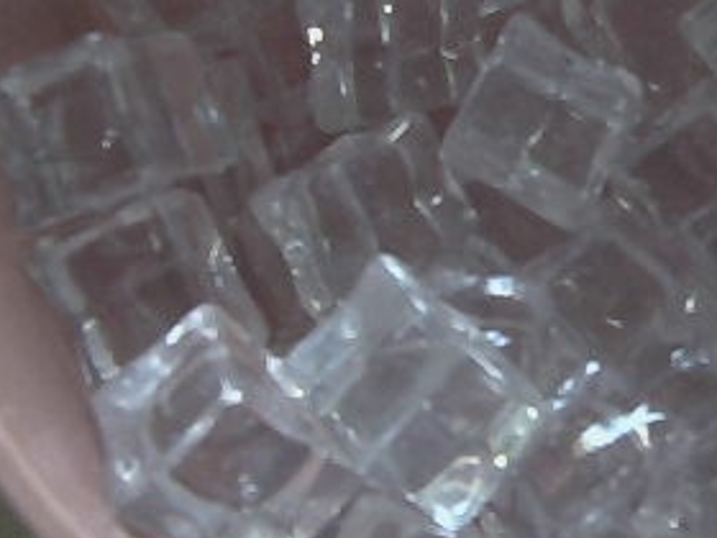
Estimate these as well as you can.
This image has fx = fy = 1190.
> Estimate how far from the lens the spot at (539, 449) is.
16.3 centimetres.
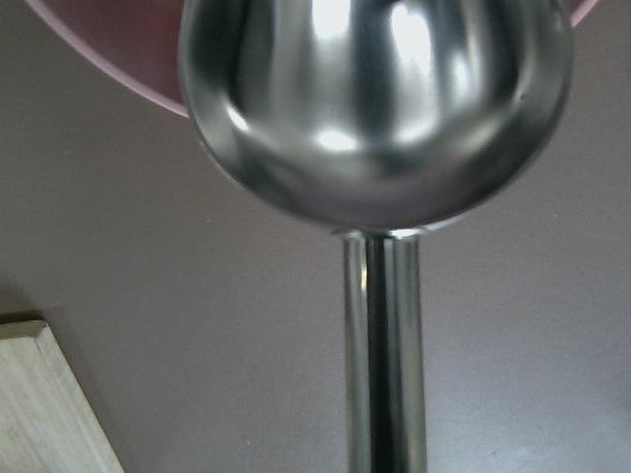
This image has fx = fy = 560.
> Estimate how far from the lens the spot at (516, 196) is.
29.7 centimetres.
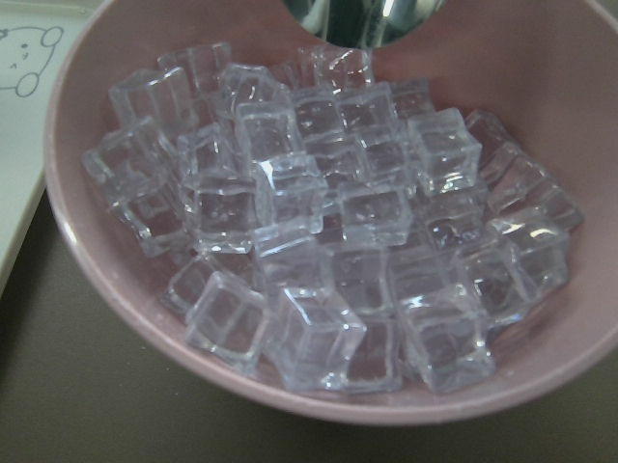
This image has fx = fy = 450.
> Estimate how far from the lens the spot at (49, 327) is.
20.4 centimetres.
